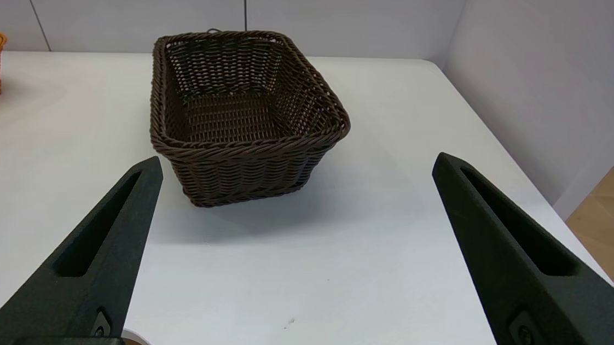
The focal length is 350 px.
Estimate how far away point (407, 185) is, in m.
0.423
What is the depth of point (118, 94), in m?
0.607
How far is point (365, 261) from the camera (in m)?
0.333
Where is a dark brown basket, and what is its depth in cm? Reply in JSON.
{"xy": [250, 117], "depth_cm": 52.9}
